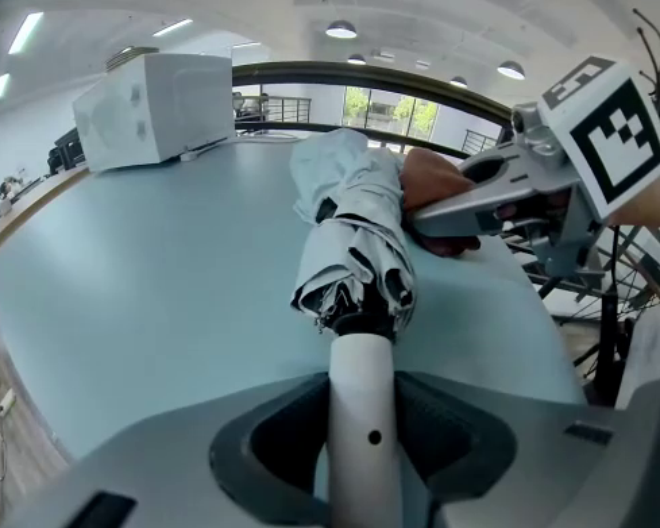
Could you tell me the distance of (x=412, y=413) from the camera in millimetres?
69

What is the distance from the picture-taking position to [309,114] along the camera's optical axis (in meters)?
5.211

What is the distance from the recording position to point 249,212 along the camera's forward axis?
9.65 inches

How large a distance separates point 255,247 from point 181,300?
8.0cm

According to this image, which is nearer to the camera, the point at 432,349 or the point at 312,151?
the point at 432,349

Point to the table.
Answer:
(131,301)

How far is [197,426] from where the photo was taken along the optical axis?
0.089 m

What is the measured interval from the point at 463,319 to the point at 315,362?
0.113 m

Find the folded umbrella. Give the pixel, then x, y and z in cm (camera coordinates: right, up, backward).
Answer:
(358,227), at (1.6, 2.1, -11.3)

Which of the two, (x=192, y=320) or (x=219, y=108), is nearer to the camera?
(x=192, y=320)

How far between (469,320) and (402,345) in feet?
0.199

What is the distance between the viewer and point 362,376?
0.286ft

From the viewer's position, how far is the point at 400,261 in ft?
0.343

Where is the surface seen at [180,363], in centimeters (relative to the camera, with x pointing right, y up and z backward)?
(-9.8, -6.2, -11.0)

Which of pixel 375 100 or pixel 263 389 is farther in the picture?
pixel 375 100

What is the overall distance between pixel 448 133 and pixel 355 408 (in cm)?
616.8

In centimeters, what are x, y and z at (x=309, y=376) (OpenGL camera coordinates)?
(-1.3, -6.4, -10.9)

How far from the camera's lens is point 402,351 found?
11.5 cm

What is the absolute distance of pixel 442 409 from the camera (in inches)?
2.19
